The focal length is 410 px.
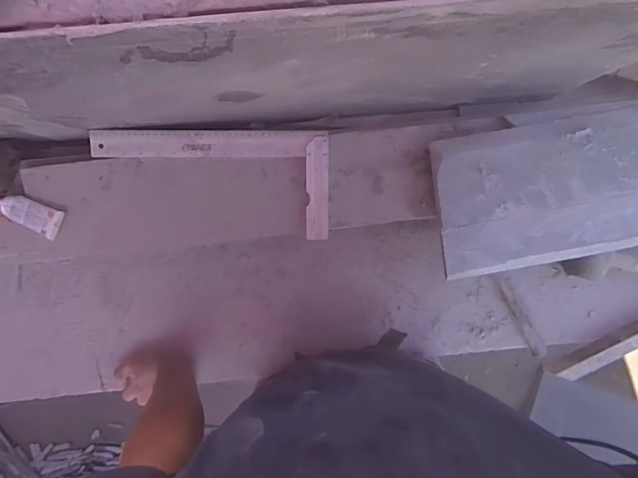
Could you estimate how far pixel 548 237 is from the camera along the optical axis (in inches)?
25.28

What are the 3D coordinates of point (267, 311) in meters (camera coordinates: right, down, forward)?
(-0.095, 0.132, 0.758)

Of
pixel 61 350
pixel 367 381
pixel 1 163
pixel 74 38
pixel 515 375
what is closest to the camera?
pixel 74 38

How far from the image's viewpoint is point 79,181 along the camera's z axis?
2.066ft

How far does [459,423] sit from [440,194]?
0.389m

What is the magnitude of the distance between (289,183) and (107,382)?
49.9 centimetres

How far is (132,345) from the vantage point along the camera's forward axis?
74.6 cm

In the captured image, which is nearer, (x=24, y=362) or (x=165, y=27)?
(x=165, y=27)

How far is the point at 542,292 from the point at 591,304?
0.095 metres

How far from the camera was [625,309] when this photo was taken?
772 millimetres

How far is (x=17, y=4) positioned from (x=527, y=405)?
1.832 metres

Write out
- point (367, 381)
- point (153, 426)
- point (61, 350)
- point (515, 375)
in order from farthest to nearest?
point (515, 375) > point (61, 350) > point (153, 426) > point (367, 381)

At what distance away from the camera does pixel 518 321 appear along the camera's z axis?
75.8 centimetres

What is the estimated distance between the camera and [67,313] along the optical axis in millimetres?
755

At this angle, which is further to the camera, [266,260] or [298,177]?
[266,260]

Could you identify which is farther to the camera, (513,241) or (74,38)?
(513,241)

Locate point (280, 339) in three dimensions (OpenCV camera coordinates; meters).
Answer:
(-0.070, 0.185, 0.761)

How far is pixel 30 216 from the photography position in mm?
627

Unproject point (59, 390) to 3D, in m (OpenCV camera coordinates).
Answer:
(-0.479, 0.279, 0.766)

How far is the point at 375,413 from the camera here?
325mm

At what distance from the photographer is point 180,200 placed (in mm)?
652

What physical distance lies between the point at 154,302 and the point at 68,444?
1272 millimetres

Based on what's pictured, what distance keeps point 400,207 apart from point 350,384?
346 mm
